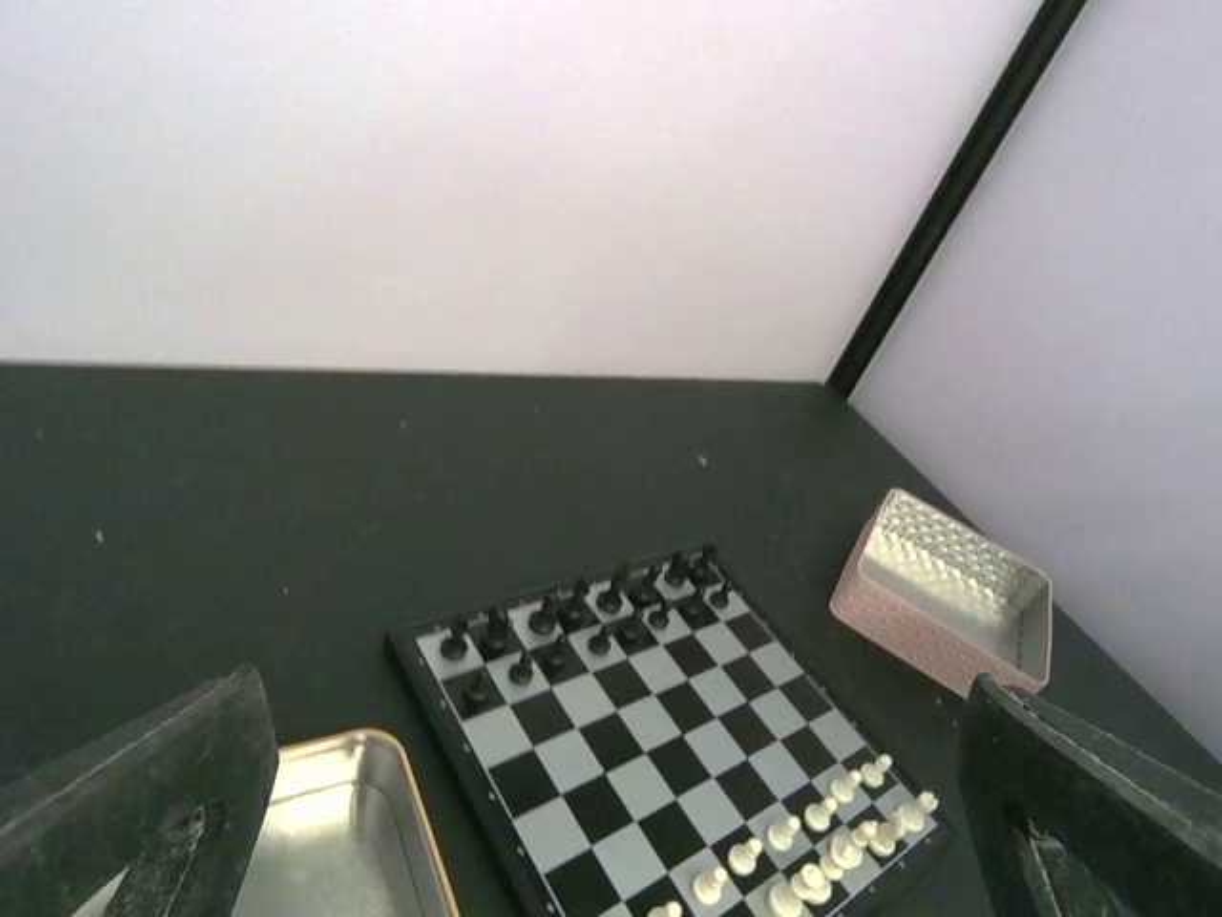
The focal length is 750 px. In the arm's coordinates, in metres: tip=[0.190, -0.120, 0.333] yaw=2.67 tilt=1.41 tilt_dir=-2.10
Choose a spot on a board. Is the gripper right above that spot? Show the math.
Board: at (617, 772)
Spot straight below the gripper: below the picture
Gap right in the picture ~ 0.102 m
Gap up in the picture ~ 0.197 m
Picture right, in the arm's axes = (cos(yaw), sin(yaw)) = (cos(2.67), sin(2.67)) = (-0.891, 0.454)
Picture up, in the arm's axes = (-sin(yaw), cos(yaw)) = (-0.454, -0.891)
Move = gap right * picture right + gap up * picture up = 0.102 * (-0.891, 0.454) + 0.197 * (-0.454, -0.891) = (-0.180, -0.129) m
Goal = tip + move = (0.190, -0.120) + (-0.180, -0.129) = (0.010, -0.249) m
Distance to move = sqrt((-0.180)**2 + (-0.129)**2) = 0.221 m
Lined up (within 0.02 m)? 0.221 >= 0.02, so no
